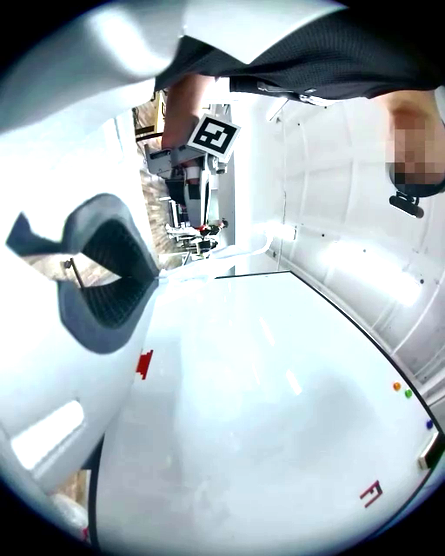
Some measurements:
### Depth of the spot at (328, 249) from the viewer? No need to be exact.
It's about 2.5 meters away.

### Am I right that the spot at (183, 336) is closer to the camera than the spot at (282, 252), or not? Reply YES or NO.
YES

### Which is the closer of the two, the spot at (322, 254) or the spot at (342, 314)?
I'd say the spot at (342, 314).

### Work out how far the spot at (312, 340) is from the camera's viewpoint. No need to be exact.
Approximately 0.3 meters.

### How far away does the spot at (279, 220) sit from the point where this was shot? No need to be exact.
It's roughly 4.3 meters from the lens.

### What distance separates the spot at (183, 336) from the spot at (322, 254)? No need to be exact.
Roughly 3.5 meters in a straight line.

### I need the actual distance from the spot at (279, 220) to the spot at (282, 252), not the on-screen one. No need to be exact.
1.2 meters or so.

